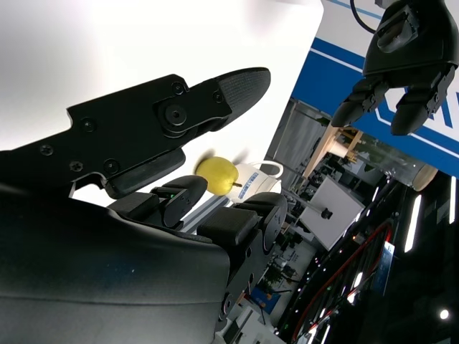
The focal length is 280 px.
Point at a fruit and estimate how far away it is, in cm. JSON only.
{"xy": [219, 171], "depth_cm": 45.3}
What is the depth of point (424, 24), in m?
0.284
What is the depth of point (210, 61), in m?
0.320
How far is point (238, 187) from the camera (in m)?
0.476
